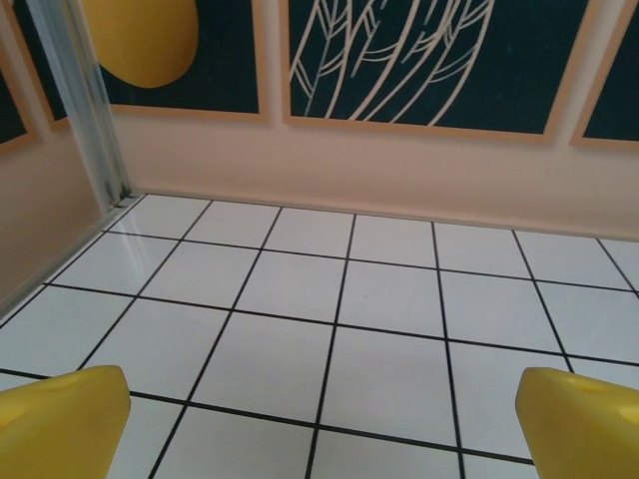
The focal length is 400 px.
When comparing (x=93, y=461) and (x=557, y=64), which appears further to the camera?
(x=557, y=64)

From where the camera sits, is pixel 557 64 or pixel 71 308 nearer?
pixel 71 308

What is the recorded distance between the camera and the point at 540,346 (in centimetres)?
34.3

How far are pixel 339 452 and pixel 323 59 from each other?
0.407 m

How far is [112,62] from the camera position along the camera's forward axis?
20.00 inches

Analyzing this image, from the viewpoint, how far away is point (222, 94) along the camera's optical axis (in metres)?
0.506

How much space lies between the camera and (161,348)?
13.28 inches

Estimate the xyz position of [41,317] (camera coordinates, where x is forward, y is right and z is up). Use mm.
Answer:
(364, -257, -71)

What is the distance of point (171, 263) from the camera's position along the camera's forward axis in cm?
43.2

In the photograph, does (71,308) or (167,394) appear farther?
(71,308)

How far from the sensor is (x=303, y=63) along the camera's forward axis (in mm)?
469

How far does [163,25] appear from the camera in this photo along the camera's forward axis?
0.473 meters

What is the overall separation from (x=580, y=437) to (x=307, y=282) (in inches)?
13.45

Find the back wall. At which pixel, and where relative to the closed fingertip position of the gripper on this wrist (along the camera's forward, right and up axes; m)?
(399,170), offset (0.424, 0.106, 0.128)

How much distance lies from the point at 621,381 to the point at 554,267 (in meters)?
0.147

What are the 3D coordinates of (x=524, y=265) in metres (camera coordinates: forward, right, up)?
(0.436, 0.230, -0.027)

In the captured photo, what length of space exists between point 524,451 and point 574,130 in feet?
1.204

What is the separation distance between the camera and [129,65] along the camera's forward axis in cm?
50.7
